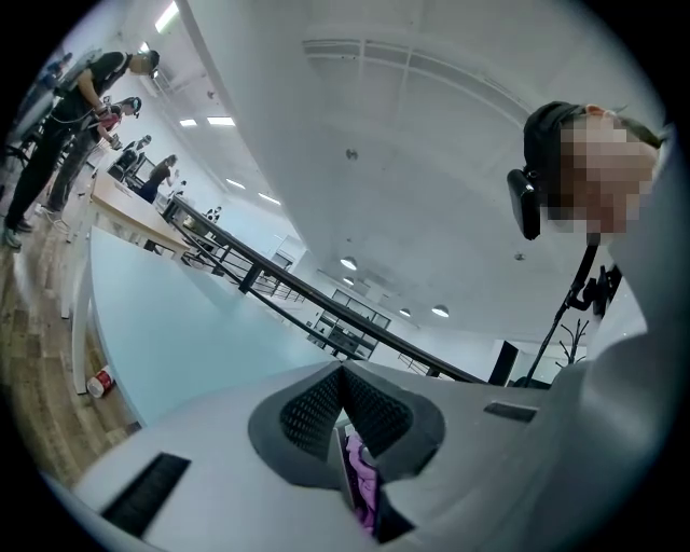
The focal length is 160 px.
1. Does the camera see the spot at x=288, y=247 from a shorter distance than the spot at x=477, y=270?
no
2. Does the camera see the spot at x=328, y=226 from a shorter distance than the spot at x=394, y=307?
yes
3. Does the camera see the spot at x=440, y=284 from a shorter distance than the spot at x=357, y=196?
no
4. camera to the spot at x=436, y=231 distance pls
Write numbers in words.
ten feet
